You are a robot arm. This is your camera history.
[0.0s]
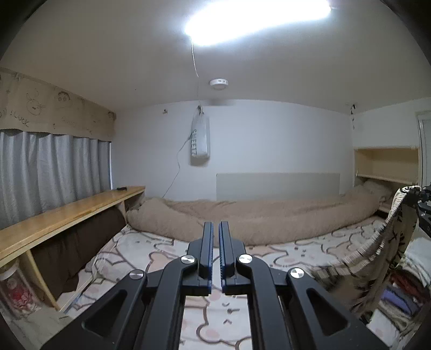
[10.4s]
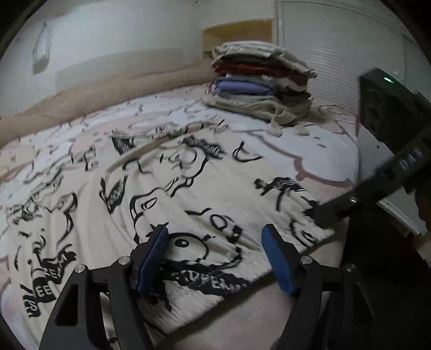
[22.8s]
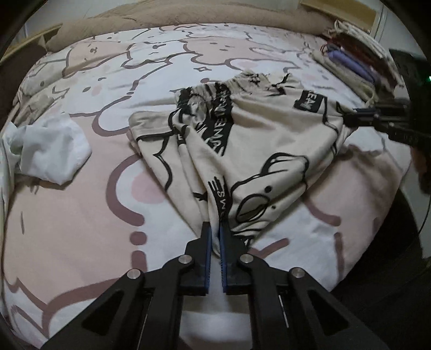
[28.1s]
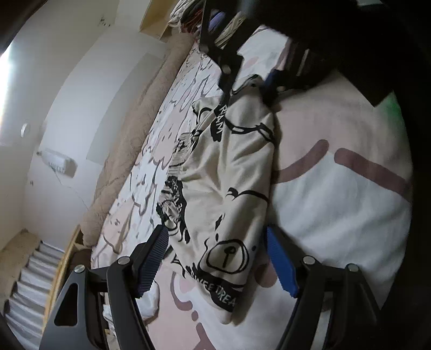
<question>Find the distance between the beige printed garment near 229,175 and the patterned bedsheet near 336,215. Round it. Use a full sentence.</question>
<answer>The 3D distance between the beige printed garment near 229,175 and the patterned bedsheet near 336,215 comes to 9 cm.</answer>
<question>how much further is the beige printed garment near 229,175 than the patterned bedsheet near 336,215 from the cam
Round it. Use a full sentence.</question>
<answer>Taking the patterned bedsheet near 336,215 as the reference, the beige printed garment near 229,175 is farther away by 7 cm.</answer>
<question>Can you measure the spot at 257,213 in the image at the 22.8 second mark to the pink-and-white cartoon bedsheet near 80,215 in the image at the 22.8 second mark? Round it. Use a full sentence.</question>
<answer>The Euclidean distance from the spot at 257,213 in the image at the 22.8 second mark to the pink-and-white cartoon bedsheet near 80,215 in the image at the 22.8 second mark measures 16 cm.</answer>
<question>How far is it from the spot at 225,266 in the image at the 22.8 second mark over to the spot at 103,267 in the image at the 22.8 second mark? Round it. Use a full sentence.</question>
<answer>The distance of the spot at 225,266 in the image at the 22.8 second mark from the spot at 103,267 in the image at the 22.8 second mark is about 10 cm.</answer>
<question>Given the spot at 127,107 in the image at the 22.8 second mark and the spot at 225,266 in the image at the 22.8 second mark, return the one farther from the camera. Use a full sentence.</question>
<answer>As for the spot at 127,107 in the image at the 22.8 second mark and the spot at 225,266 in the image at the 22.8 second mark, the farther away is the spot at 127,107 in the image at the 22.8 second mark.</answer>
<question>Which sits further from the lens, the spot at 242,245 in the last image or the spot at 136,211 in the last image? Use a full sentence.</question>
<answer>Between the spot at 136,211 in the last image and the spot at 242,245 in the last image, the object deeper in the scene is the spot at 136,211 in the last image.</answer>
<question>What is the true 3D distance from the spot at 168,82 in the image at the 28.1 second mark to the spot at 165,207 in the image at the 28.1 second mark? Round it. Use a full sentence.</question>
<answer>The straight-line distance between the spot at 168,82 in the image at the 28.1 second mark and the spot at 165,207 in the image at the 28.1 second mark is 115 cm.</answer>
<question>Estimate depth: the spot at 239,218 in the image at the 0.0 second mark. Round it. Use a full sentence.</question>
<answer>Relative to the camera, the spot at 239,218 in the image at the 0.0 second mark sits at a depth of 102 cm.</answer>
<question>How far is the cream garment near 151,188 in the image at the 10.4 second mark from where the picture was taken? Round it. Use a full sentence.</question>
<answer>The cream garment near 151,188 in the image at the 10.4 second mark is at a depth of 18 cm.</answer>
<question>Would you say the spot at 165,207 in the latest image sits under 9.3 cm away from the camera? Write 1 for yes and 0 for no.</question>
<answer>0</answer>
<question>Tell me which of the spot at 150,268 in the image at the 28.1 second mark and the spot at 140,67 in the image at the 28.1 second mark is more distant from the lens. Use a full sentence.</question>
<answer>Of the spot at 150,268 in the image at the 28.1 second mark and the spot at 140,67 in the image at the 28.1 second mark, the more remote from the camera is the spot at 140,67 in the image at the 28.1 second mark.</answer>
